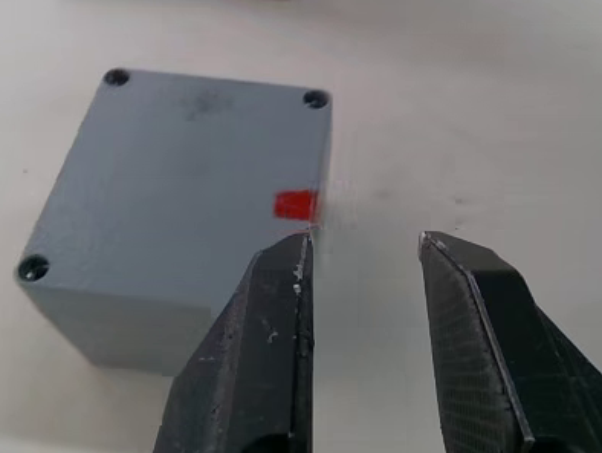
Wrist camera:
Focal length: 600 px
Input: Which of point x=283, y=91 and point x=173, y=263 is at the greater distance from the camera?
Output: point x=283, y=91
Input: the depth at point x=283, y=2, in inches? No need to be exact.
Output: 11 inches
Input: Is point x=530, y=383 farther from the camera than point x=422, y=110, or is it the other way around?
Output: point x=422, y=110
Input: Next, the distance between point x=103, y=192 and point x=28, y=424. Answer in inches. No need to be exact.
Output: 3 inches
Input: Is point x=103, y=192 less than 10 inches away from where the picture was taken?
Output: yes
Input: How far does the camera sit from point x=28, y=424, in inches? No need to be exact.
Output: 7 inches
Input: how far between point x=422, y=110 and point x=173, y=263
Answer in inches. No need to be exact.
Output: 6 inches
